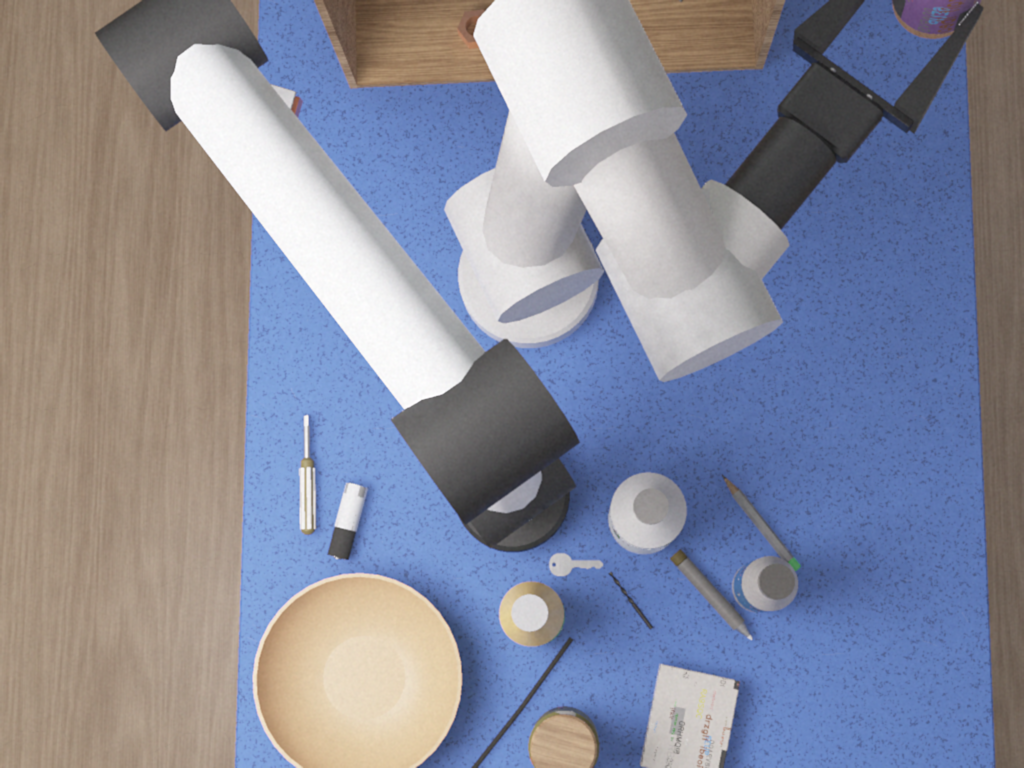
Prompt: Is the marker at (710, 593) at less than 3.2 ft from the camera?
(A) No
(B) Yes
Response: A

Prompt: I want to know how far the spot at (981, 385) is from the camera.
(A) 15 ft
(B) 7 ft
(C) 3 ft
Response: B

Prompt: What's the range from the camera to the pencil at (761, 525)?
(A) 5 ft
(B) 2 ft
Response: A

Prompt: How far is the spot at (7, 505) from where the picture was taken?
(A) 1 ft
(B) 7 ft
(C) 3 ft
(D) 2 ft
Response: B

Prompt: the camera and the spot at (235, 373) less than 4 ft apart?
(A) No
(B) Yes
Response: A

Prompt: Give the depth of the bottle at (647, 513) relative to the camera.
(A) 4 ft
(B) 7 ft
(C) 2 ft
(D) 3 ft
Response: A

